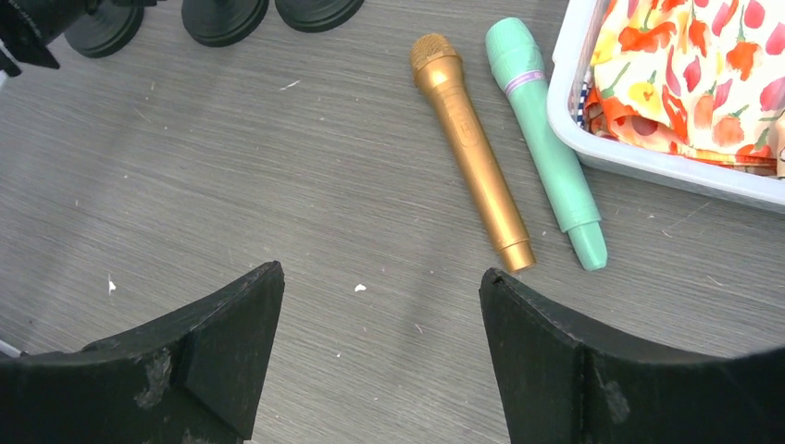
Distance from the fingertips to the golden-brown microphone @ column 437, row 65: 27.2 cm.
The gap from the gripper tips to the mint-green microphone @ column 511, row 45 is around 29.2 cm.
